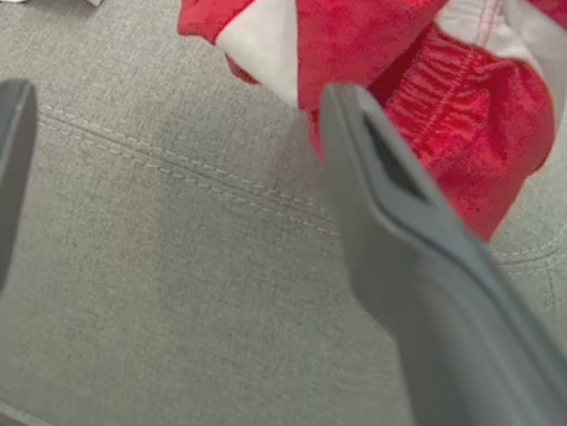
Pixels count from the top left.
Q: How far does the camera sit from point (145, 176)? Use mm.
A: 337 millimeters
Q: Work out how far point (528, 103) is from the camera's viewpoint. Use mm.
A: 227 millimeters
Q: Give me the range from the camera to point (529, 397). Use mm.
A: 69 millimeters
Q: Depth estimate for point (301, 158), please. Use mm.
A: 348 millimeters
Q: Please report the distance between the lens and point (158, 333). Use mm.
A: 367 millimeters
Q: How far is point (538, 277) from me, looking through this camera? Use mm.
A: 365 millimeters
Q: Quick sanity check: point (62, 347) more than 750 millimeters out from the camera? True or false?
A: false
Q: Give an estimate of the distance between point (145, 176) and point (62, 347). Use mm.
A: 117 millimeters
